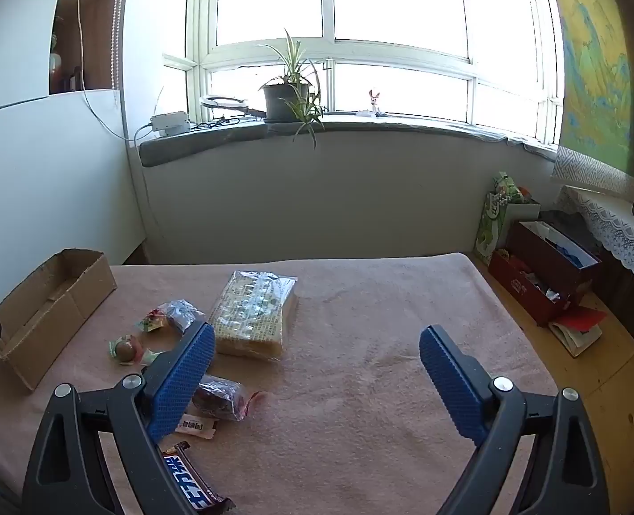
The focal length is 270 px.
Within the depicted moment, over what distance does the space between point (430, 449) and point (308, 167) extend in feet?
2.321

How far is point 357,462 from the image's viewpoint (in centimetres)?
17.0

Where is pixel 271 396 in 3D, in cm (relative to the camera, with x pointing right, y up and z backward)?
(-4.2, -13.0, -23.1)

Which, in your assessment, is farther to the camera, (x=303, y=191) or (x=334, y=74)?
(x=334, y=74)

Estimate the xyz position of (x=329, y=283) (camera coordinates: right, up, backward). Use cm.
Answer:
(1.7, -3.5, -37.6)

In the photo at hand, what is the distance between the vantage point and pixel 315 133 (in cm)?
69.3

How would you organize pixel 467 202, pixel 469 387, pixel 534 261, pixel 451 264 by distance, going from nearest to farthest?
pixel 469 387 → pixel 451 264 → pixel 534 261 → pixel 467 202

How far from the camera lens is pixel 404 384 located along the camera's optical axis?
0.234 m

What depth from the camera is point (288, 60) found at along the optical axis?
2.116 ft

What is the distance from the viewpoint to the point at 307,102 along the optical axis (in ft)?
1.832

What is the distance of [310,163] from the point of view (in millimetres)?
731

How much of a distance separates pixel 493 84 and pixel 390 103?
0.763m

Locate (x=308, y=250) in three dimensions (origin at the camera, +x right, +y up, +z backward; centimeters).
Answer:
(-2.6, 2.1, -85.7)

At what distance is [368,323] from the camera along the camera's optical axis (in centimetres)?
31.1

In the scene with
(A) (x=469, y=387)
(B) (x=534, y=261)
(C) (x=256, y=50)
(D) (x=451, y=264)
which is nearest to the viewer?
(A) (x=469, y=387)

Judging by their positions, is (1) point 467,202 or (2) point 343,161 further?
(1) point 467,202

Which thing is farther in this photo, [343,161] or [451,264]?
[343,161]

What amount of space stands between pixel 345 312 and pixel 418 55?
156.4 cm

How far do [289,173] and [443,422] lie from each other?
2.275ft

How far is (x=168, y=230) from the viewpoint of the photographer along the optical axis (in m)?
0.793

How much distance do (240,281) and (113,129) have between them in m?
0.699

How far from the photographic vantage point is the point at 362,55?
3.811 feet

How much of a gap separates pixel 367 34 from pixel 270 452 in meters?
1.715
